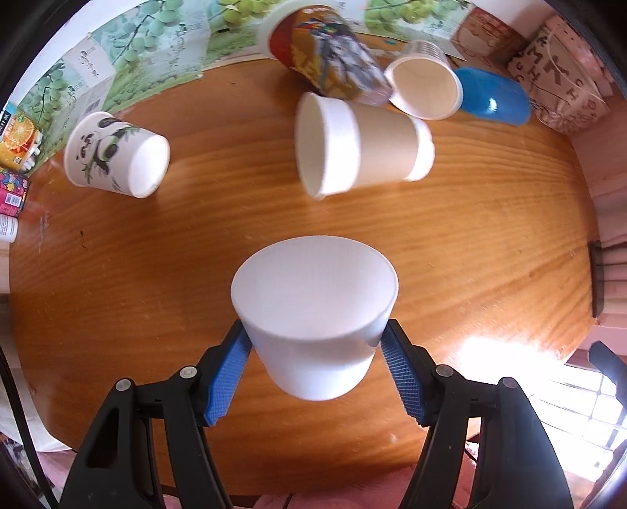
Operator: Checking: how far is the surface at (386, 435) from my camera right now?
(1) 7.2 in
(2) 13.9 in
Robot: 1
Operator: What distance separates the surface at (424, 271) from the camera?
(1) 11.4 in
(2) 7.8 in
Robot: 2
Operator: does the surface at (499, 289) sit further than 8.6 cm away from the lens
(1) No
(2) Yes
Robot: 2
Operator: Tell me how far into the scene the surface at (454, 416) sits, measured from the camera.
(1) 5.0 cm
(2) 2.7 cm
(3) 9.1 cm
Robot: 1
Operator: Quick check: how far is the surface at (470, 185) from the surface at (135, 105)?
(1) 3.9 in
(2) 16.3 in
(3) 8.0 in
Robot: 2
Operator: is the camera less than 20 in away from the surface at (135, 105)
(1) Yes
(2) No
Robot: 1
